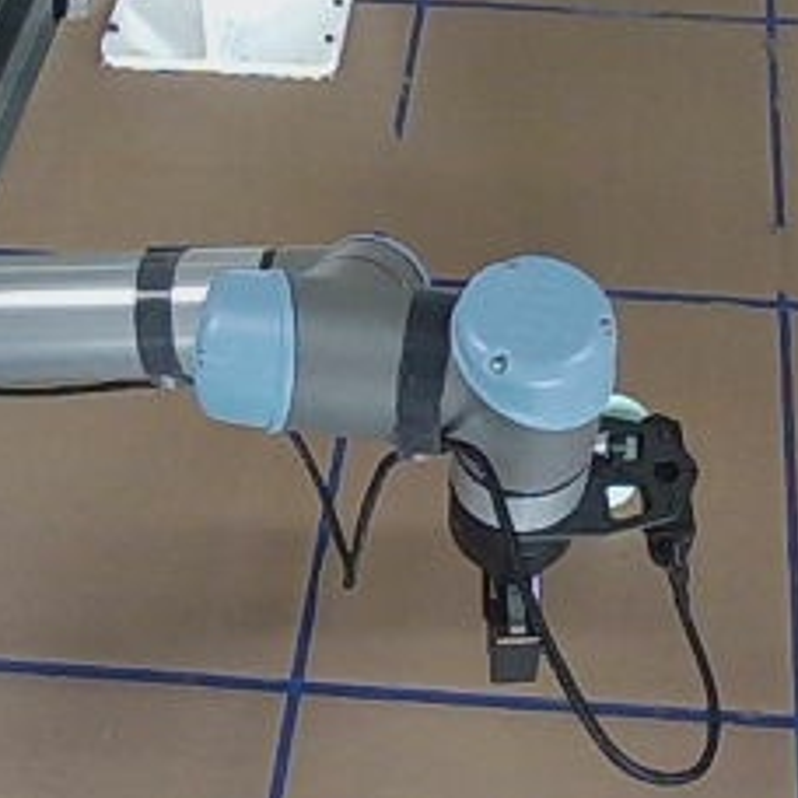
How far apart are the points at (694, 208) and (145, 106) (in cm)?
59.7
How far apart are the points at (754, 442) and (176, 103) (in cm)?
71.7
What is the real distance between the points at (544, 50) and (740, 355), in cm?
44.6
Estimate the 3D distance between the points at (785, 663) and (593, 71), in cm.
68.1
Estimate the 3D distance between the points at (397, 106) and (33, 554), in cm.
59.1
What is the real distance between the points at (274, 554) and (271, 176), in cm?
42.7
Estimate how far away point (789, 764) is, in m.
0.989
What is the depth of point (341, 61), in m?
1.420
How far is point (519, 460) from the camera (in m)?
0.616
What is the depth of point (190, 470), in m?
1.130
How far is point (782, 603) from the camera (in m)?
1.063
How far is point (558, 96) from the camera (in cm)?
139.6
